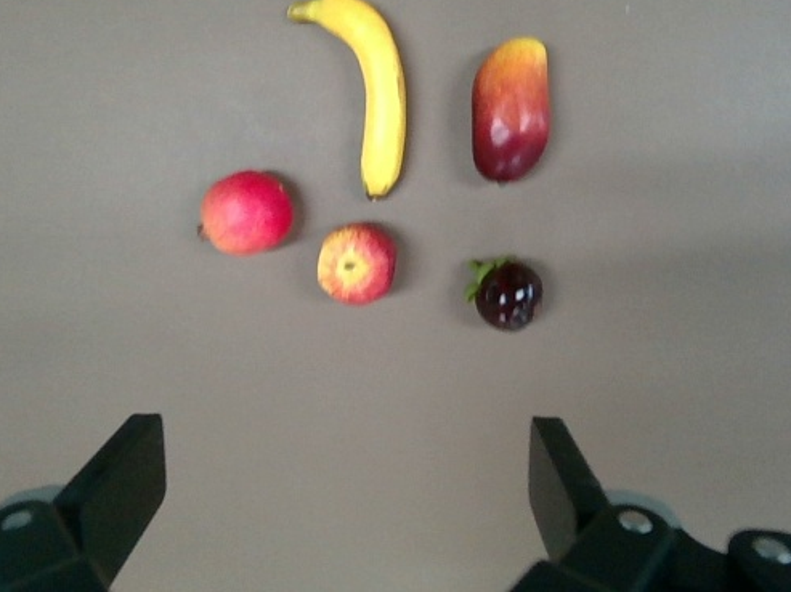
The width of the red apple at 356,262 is 2.6 in.
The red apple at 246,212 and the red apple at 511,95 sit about 9.4 in from each other.
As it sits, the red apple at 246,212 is 2.8 in tall.
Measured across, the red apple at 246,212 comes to 3.1 in.
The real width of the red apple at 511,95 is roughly 2.5 in.
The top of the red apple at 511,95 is 2.3 in above the table.
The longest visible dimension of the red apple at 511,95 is 4.6 in.
